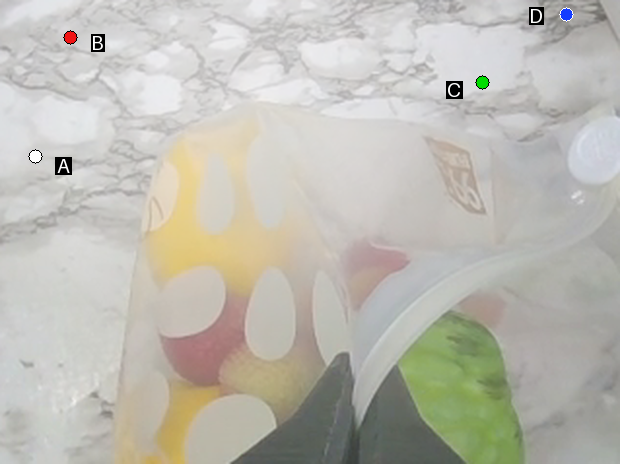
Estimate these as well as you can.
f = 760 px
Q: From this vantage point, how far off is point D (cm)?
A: 39.5
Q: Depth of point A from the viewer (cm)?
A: 37.7
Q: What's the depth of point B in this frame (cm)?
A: 39.1
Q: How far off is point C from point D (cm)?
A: 6.1
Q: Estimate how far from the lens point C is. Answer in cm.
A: 38.6
